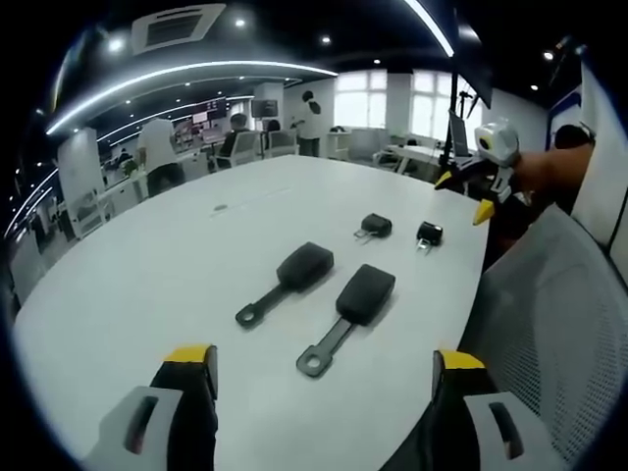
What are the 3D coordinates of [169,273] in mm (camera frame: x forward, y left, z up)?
(282, 260, -39)

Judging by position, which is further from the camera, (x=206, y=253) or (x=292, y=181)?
(x=292, y=181)

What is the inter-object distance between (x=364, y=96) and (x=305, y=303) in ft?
16.750

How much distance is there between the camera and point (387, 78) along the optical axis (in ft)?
10.709

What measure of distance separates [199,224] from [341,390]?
43.6 cm

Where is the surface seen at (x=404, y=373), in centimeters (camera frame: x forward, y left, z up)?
(17.4, -8.4, -12.6)

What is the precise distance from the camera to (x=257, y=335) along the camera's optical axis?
0.210 meters

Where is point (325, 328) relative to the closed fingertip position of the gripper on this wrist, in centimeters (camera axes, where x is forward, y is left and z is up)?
(10.7, 0.0, -2.9)

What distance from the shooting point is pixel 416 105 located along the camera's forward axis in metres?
3.264

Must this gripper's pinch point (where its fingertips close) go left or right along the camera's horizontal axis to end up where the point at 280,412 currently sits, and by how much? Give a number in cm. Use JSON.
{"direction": "left", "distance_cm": 4.1}

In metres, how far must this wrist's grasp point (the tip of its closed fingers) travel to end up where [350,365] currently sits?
0.093

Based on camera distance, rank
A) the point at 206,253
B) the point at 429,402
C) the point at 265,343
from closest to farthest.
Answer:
the point at 429,402, the point at 265,343, the point at 206,253

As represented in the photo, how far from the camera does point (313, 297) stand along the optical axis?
26.0 cm

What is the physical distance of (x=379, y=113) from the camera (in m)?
3.750

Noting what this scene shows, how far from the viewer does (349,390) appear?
163 millimetres

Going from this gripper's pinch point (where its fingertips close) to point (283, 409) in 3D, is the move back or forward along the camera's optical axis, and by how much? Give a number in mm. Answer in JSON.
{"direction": "forward", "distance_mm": 29}

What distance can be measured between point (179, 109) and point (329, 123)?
4144mm

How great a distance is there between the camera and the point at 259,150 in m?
2.125

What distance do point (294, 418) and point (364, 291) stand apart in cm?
15.8

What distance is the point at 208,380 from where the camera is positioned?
67mm

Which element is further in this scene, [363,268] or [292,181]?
[292,181]

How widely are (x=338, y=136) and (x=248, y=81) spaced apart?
334.2 cm

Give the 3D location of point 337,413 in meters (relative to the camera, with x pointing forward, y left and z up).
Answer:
(0.143, -0.013, -0.145)

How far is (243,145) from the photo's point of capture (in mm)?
1856

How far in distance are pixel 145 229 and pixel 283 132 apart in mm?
2546

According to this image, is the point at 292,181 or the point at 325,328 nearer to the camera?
the point at 325,328

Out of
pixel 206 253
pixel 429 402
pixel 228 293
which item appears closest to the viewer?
pixel 429 402
